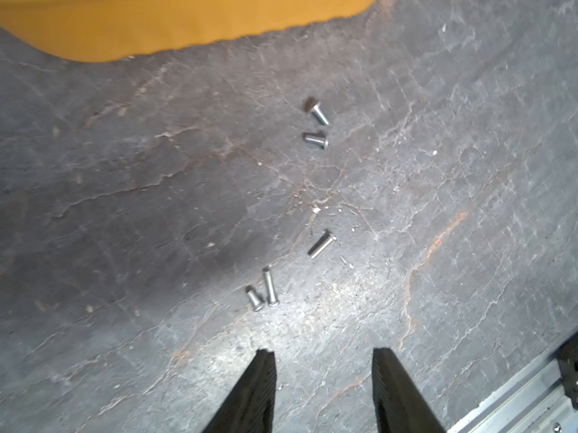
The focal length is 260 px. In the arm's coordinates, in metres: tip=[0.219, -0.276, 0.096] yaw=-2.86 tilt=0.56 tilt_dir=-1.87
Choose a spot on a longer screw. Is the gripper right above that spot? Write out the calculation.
Longer screw: pixel (267, 271)
Spot straight below the gripper: (280, 300)
Error right in the image ≈ -0.008 m
Error up in the image ≈ 0.019 m
Image right, in the arm's axes = (cos(yaw), sin(yaw)) = (cos(-2.86), sin(-2.86)) = (-0.961, -0.278)
Image up, in the arm's axes = (-sin(yaw), cos(yaw)) = (0.278, -0.961)
Move = error right × image right + error up × image up = -0.008 × (-0.961, -0.278) + 0.019 × (0.278, -0.961) = (0.013, -0.016) m
Goal = tip + move = (0.219, -0.276) + (0.013, -0.016) = (0.232, -0.292) m
Length of the move = √(0.013² + (-0.016)²) = 0.021 m
Lined up (within 0.02 m)? 0.021 ≥ 0.02, so no
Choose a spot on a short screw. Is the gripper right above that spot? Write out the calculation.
Short screw: pixel (312, 108)
Spot straight below the gripper: (280, 300)
Error right in the image ≈ 0.023 m
Error up in the image ≈ 0.121 m
Image right, in the arm's axes = (cos(yaw), sin(yaw)) = (cos(-2.86), sin(-2.86)) = (-0.961, -0.278)
Image up, in the arm's axes = (-sin(yaw), cos(yaw)) = (0.278, -0.961)
Move = error right × image right + error up × image up = 0.023 × (-0.961, -0.278) + 0.121 × (0.278, -0.961) = (0.012, -0.123) m
Goal = tip + move = (0.219, -0.276) + (0.012, -0.123) = (0.231, -0.399) m
Length of the move = √(0.012² + (-0.123)²) = 0.124 m
Lined up (within 0.02 m)? 0.124 ≥ 0.02, so no
